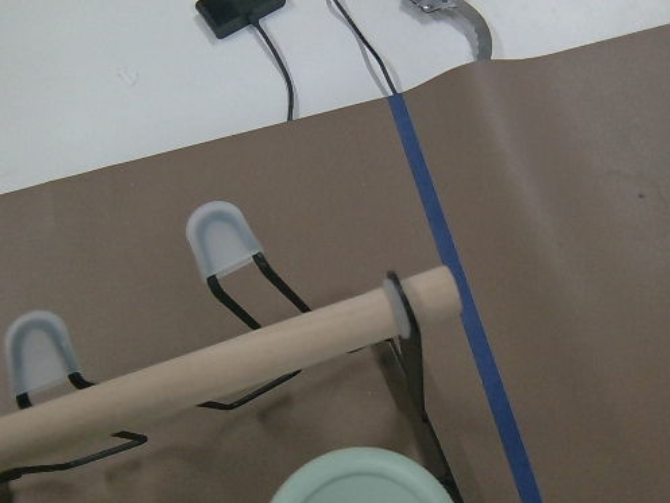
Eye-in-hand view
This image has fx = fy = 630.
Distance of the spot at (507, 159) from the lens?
38.1 centimeters
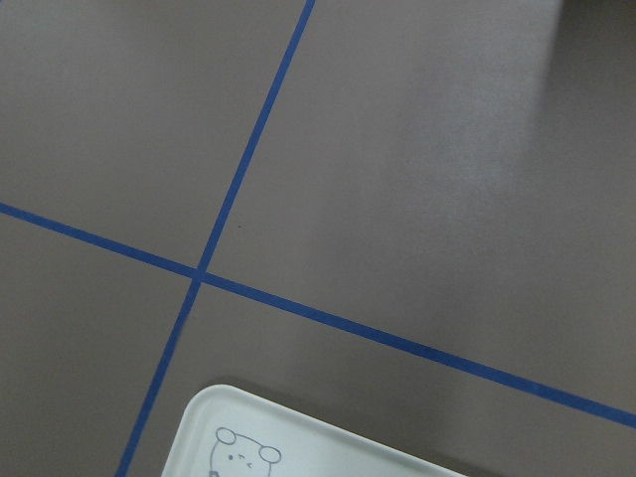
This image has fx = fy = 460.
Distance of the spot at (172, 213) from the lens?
46.3 centimeters
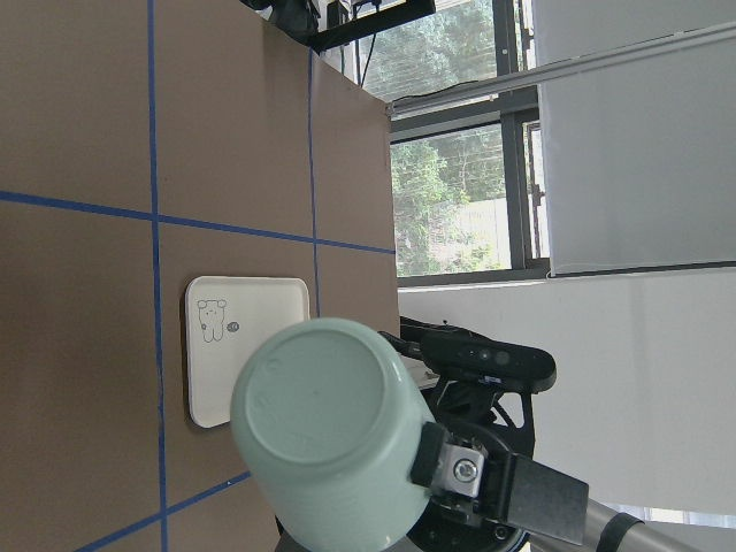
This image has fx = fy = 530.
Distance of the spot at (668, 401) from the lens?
212.7 centimeters
